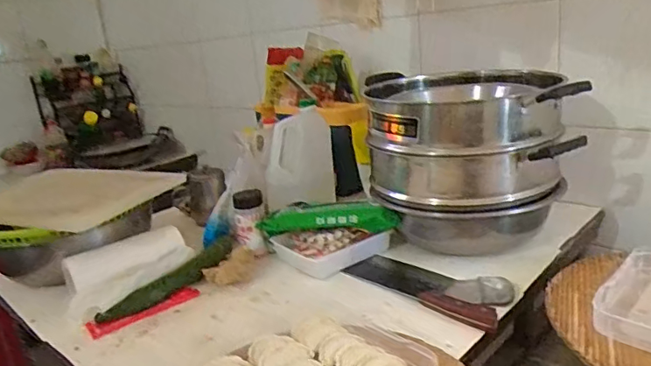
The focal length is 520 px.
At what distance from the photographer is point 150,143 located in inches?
77.26

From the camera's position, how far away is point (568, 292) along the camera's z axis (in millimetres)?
699

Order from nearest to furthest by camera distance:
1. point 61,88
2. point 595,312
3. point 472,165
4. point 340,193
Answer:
point 595,312, point 472,165, point 340,193, point 61,88

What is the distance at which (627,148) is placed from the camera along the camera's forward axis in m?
0.98

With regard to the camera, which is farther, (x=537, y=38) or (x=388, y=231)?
(x=537, y=38)

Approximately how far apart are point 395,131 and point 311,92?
1.674 ft

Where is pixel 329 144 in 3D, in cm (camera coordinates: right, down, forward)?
(0.8, -8.1, 108.8)

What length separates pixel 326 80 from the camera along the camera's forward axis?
131.8 cm

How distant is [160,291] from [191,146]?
4.632 ft

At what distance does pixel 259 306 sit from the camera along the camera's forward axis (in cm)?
82.0

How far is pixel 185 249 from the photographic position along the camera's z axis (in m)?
0.95

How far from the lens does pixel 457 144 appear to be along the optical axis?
879mm

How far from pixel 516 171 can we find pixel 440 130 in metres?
0.14

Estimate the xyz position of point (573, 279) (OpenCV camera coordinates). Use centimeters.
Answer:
(34.9, 13.6, 73.3)

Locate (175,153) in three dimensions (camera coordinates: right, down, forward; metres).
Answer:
(-0.603, -0.118, 2.096)

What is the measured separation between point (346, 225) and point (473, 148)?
0.25m

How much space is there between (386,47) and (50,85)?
119.3 centimetres

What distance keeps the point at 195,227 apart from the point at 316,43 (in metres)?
0.54

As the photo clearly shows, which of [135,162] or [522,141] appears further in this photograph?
[135,162]

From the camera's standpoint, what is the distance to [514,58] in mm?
1074

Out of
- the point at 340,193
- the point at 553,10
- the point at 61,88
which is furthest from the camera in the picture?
the point at 61,88

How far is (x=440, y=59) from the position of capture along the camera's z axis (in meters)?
1.22

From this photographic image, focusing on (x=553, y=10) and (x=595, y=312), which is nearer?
(x=595, y=312)
